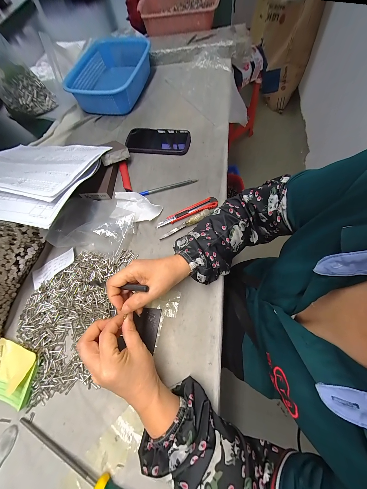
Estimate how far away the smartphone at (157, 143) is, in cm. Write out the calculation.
Edge pixels: (125, 141), (190, 143)
Actual size parallel to the image plane ≈ 17.0 cm
Size in the image = √((190 - 125)² + (143 - 141)²) = 65 px
Focal length ≈ 170 px
Depth = focal length × actual size / size in the image = 170 × 17.0 / 65 = 44.5 cm
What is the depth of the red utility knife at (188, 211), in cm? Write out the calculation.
Edge pixels: (157, 224), (217, 202)
Actual size parallel to the image plane ≈ 13.8 cm
Size in the image = √((217 - 157)² + (224 - 202)²) = 64 px
Depth = focal length × actual size / size in the image = 170 × 13.8 / 64 = 36.7 cm
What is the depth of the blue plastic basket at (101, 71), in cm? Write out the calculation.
Edge pixels: (64, 77), (148, 76)
Actual size parallel to the image plane ≈ 26.3 cm
Size in the image = √((148 - 64)² + (77 - 76)²) = 84 px
Depth = focal length × actual size / size in the image = 170 × 26.3 / 84 = 53.2 cm
